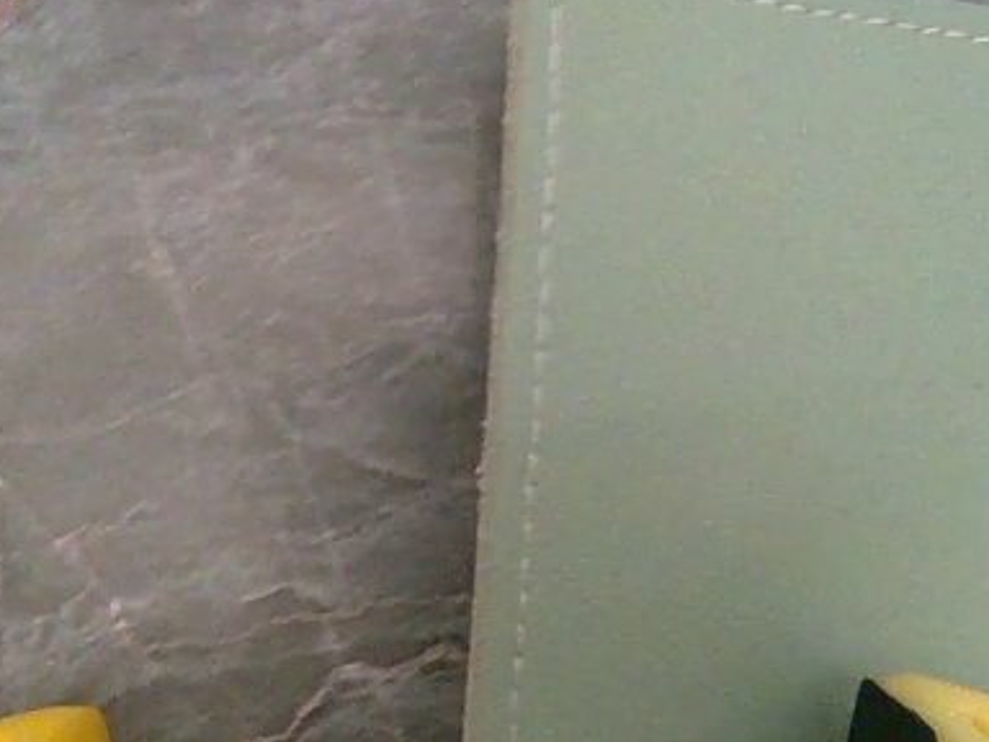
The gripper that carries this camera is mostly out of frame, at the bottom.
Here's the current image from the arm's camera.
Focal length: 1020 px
> What's the straight-line gap from fingertip to the soft green wallet?
around 0.044 metres
